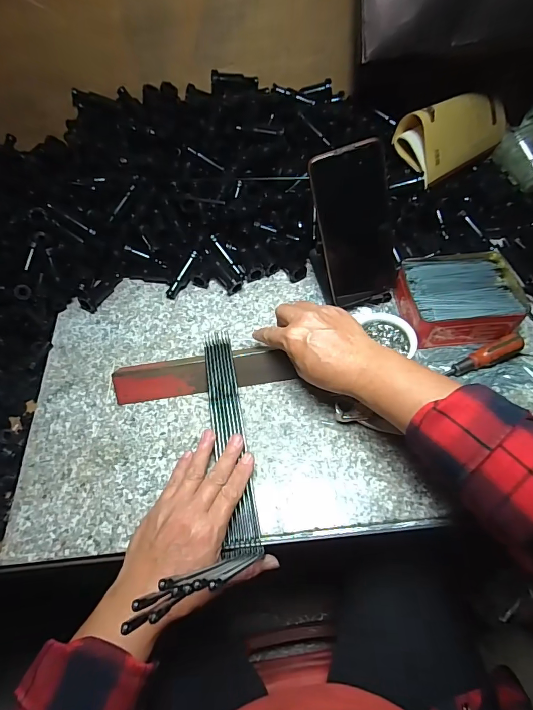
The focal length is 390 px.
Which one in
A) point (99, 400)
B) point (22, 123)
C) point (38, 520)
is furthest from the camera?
point (22, 123)

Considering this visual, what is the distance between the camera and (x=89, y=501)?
14.94 inches

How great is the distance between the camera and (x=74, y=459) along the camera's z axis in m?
0.405

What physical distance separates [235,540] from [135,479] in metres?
0.118

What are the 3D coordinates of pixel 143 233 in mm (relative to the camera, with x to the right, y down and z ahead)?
(-165, -161, 532)

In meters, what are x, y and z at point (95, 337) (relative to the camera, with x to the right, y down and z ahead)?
(-0.215, -0.022, 0.497)

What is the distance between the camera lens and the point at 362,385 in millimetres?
342

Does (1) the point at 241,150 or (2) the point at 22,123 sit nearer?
(1) the point at 241,150

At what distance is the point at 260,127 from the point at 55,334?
0.387 meters

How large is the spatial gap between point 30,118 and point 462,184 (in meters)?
0.657

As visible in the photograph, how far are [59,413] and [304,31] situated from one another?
0.601 meters

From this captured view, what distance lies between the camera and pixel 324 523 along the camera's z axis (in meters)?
0.357

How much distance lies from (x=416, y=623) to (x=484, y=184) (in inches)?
23.12

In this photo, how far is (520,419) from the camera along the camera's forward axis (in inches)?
11.03

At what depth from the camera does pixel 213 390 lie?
41.4cm

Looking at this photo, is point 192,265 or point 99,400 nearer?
point 99,400

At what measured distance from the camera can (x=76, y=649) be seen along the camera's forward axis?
0.269m

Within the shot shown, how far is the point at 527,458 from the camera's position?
25.9 centimetres

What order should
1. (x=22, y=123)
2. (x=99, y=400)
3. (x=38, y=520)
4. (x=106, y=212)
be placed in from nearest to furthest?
(x=38, y=520) → (x=99, y=400) → (x=106, y=212) → (x=22, y=123)

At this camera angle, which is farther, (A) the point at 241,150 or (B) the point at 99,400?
(A) the point at 241,150

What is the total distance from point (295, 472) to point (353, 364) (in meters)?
0.123

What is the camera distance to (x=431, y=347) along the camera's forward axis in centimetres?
45.7

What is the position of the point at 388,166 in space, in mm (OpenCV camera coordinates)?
(171, -263, 563)
